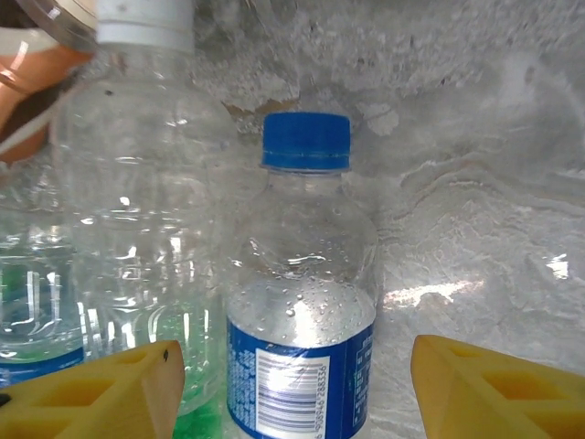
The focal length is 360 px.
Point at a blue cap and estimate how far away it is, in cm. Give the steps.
Position in the image: (302, 141)
Opposite edges: (263, 141), (350, 141)
Size in pixels = 350 - 263 = 87 px
Real size ~ 2.9 cm
Distance from the camera = focal length * real size / size in pixels = 360 * 2.9 / 87 = 12.0 cm
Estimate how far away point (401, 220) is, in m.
0.144
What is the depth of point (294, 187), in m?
0.126
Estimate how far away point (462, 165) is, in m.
0.132
